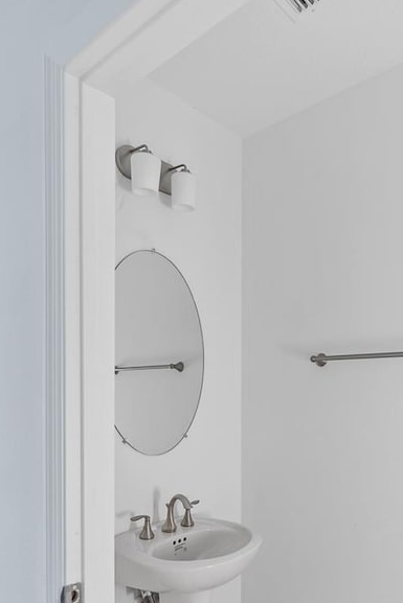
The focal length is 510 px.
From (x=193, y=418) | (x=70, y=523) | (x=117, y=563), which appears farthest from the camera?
(x=193, y=418)

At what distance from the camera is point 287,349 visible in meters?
2.06

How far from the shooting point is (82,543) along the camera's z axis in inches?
38.9

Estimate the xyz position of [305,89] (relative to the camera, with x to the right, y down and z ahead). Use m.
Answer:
(0.39, -0.77, 2.01)

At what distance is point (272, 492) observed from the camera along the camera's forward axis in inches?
79.7

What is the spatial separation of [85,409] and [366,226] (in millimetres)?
1271

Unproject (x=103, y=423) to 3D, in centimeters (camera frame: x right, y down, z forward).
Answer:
(-20, 25, 105)

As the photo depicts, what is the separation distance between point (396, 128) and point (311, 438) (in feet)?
3.78

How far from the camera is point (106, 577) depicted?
3.33 feet

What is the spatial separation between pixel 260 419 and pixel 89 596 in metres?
1.24

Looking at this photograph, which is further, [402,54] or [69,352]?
[402,54]

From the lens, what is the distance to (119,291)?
72.7 inches

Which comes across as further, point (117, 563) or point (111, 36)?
point (117, 563)

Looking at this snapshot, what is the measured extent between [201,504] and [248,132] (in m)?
1.58

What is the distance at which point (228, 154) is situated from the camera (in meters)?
2.32

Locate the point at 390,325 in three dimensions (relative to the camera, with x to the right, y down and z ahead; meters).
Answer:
(0.66, 0.09, 1.74)

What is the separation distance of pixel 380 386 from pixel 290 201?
84cm

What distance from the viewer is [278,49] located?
5.93 feet

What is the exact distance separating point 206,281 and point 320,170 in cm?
61

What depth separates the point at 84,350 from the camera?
1043 millimetres

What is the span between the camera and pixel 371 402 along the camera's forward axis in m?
1.75

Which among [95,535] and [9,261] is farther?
[9,261]

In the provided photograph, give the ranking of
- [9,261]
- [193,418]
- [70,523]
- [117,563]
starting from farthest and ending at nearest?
[193,418], [117,563], [9,261], [70,523]
